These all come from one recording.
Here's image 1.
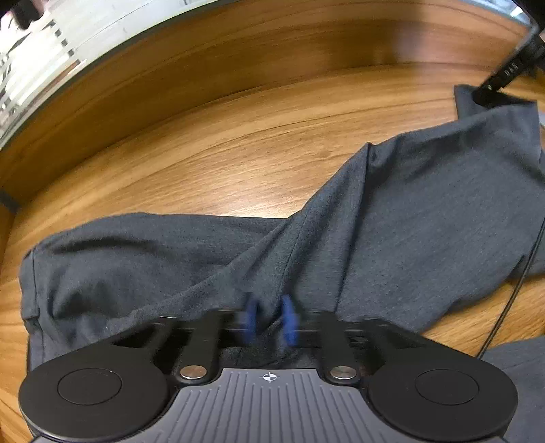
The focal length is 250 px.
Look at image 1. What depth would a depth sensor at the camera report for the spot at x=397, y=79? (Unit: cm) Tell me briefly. About 27.8 cm from the camera.
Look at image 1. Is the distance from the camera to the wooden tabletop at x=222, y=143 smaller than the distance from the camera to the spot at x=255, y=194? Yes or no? No.
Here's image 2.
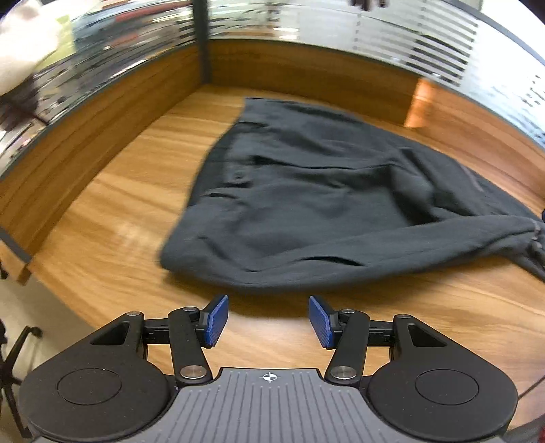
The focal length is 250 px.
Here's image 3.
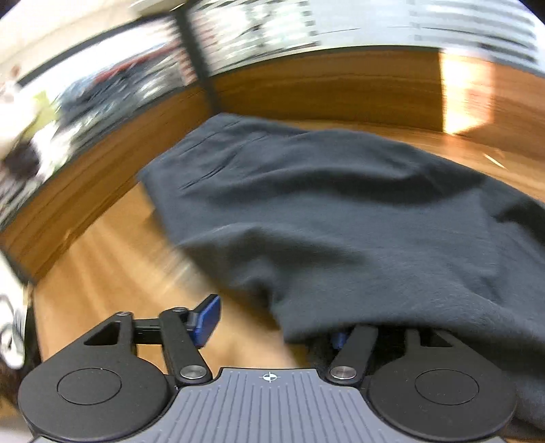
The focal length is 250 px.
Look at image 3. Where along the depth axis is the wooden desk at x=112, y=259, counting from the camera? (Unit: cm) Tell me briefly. That's 29.0 cm.
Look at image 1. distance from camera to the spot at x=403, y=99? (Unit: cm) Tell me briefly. It's about 26.1 cm away.
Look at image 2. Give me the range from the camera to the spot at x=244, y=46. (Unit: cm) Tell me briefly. Estimated at 45.0 cm.
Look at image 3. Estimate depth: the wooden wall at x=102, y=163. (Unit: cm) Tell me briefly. Depth: 40.9 cm.
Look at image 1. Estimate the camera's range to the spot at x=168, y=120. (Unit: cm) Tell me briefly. The depth is 31.5 cm.
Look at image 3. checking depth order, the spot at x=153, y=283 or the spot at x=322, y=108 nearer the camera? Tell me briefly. It looks like the spot at x=153, y=283 is nearer.
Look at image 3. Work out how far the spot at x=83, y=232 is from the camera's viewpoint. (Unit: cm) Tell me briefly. Roughly 39.9 cm.
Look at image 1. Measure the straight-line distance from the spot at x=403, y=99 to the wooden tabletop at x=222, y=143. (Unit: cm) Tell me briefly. It comes to 23.1 cm.
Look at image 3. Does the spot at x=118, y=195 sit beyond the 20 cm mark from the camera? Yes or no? Yes.
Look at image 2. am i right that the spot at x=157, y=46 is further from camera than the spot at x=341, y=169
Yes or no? Yes.
